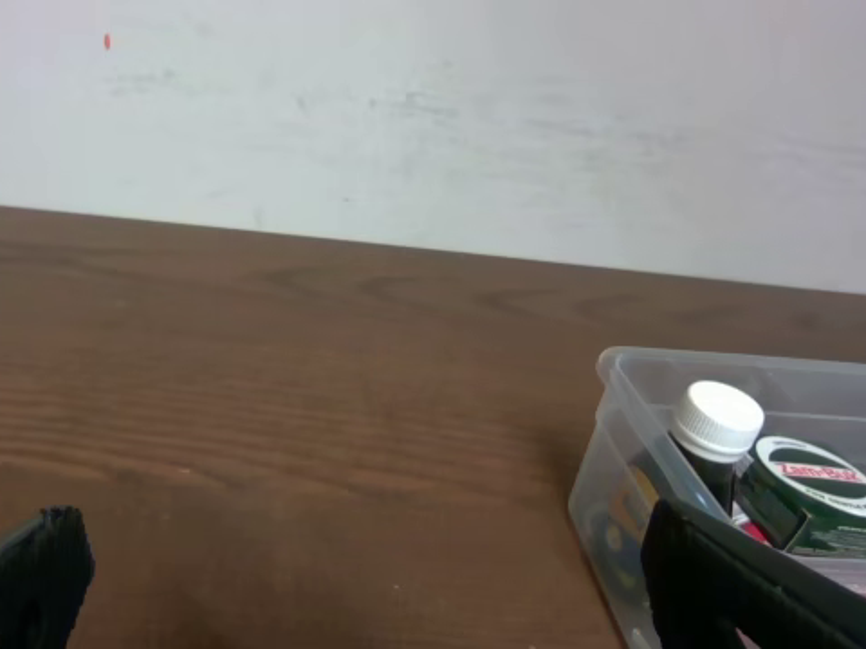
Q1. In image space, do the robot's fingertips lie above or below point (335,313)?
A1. below

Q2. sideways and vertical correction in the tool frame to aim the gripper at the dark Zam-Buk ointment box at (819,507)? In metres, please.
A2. 0.208 right / 0.113 down

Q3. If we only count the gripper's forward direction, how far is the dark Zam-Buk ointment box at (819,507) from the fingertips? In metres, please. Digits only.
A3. 0.126

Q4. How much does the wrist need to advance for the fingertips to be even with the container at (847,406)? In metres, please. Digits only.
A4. 0.197

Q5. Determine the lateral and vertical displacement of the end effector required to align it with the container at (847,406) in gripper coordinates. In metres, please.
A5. 0.273 right / 0.108 down

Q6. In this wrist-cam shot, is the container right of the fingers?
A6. yep

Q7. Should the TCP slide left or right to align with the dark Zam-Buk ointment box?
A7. right

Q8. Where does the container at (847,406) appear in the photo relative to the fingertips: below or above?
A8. above

